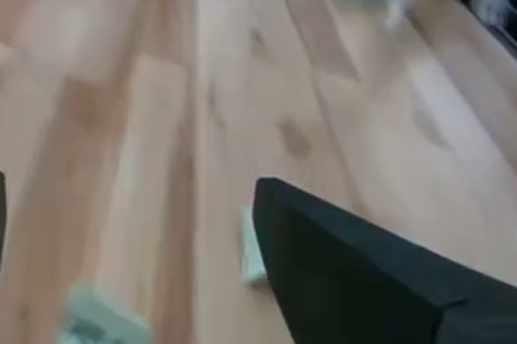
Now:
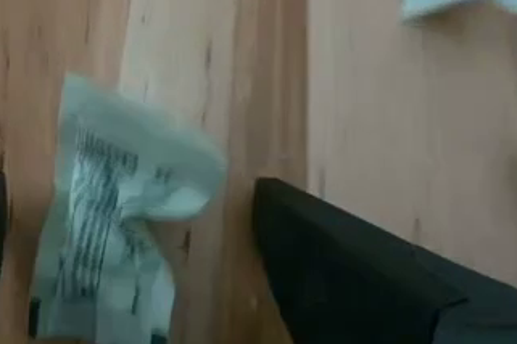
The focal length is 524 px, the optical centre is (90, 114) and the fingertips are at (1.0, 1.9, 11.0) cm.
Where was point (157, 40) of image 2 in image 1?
[114, 271]
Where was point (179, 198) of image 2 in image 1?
out of view
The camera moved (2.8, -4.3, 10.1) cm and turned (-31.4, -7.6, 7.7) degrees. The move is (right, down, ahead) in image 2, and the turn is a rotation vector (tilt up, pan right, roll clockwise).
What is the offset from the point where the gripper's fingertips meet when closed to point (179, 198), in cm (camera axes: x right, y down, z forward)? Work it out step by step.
In image 1: out of view, so can't triangulate
Depth ~ 10.3 cm
Right of the camera = (x - centre x) * depth / focal length = (179 - 90) * 10.3 / 524 = 1.7 cm
Down from the camera = (y - centre y) * depth / focal length = (198 - 114) * 10.3 / 524 = 1.7 cm
From the fingertips = (right, down, depth) - fingertips = (1.7, 1.7, 10.3) - (1.0, 1.9, 11.0) = (0.7, -0.2, -0.7) cm
Is that point where the fingertips would close? yes
